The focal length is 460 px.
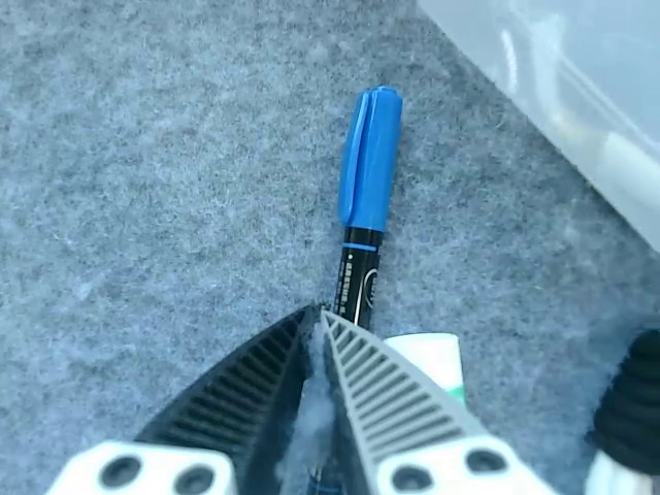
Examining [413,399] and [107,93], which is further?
[107,93]

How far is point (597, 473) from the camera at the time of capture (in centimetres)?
12.2

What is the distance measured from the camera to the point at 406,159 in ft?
0.461

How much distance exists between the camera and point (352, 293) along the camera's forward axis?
0.133 metres

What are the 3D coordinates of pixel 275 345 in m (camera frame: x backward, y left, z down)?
(-0.114, 0.013, 0.024)

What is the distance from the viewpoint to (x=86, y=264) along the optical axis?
0.150 meters

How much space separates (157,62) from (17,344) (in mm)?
103

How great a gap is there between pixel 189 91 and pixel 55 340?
91 mm

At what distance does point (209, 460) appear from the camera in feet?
0.242

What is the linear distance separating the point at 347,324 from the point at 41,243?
10.7 centimetres

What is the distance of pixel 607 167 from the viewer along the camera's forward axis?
128 mm

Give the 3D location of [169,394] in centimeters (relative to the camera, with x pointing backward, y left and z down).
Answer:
(-14.4, 4.9, 4.5)

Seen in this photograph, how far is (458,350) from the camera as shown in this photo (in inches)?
4.76

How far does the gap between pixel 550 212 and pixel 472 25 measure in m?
0.061

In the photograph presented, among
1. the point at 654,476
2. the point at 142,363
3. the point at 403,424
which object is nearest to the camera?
the point at 403,424

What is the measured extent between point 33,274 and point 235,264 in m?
0.069

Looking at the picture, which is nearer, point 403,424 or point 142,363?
point 403,424

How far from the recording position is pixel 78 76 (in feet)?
0.516

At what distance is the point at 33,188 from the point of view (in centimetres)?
15.6

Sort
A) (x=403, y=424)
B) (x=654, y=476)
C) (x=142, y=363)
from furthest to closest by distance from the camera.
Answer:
(x=142, y=363) > (x=654, y=476) > (x=403, y=424)

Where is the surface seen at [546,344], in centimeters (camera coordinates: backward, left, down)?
(-12.9, -5.9, 2.7)

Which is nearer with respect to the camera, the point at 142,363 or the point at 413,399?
the point at 413,399
